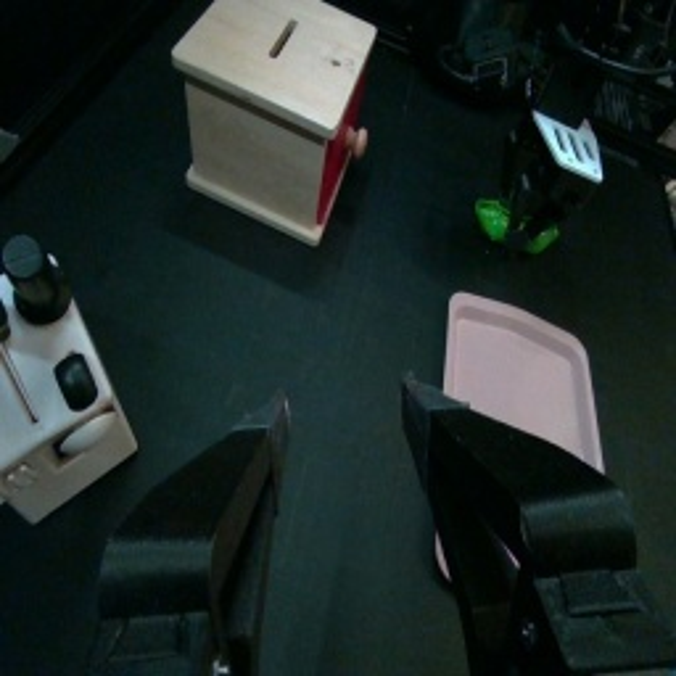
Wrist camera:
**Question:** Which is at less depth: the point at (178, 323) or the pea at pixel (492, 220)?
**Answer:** point at (178, 323)

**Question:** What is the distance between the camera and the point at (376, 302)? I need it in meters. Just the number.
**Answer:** 0.407

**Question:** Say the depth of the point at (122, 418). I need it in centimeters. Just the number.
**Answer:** 27.2

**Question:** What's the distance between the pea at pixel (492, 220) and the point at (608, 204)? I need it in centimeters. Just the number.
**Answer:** 21.0

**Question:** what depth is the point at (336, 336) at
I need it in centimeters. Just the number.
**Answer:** 38.3

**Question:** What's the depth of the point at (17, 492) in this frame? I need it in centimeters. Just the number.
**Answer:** 23.8

